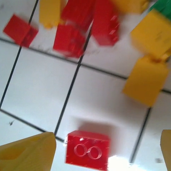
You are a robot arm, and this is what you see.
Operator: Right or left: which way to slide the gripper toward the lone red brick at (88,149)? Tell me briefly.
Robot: The lone red brick at (88,149)? left.
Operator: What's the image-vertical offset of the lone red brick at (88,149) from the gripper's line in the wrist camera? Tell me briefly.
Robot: 5.3 cm down relative to the gripper axis.
